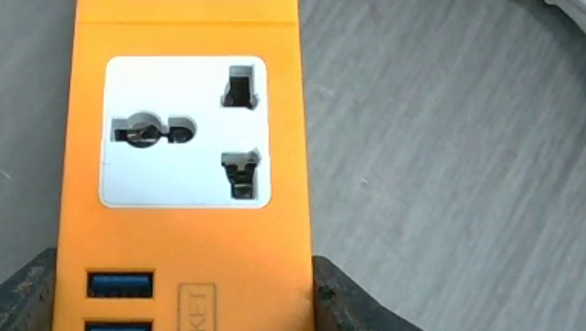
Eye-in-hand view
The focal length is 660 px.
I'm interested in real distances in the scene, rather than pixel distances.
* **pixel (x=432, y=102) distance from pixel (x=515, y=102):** 1.1 inches.
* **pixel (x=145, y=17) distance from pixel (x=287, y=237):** 2.2 inches.
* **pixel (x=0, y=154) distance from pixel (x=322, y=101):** 4.0 inches.
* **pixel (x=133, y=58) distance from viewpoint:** 5.3 inches.
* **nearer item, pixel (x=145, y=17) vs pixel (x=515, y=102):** Pixel (x=145, y=17).
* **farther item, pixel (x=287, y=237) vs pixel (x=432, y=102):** Pixel (x=432, y=102).
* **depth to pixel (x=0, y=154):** 7.4 inches.
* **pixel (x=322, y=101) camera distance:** 8.5 inches.
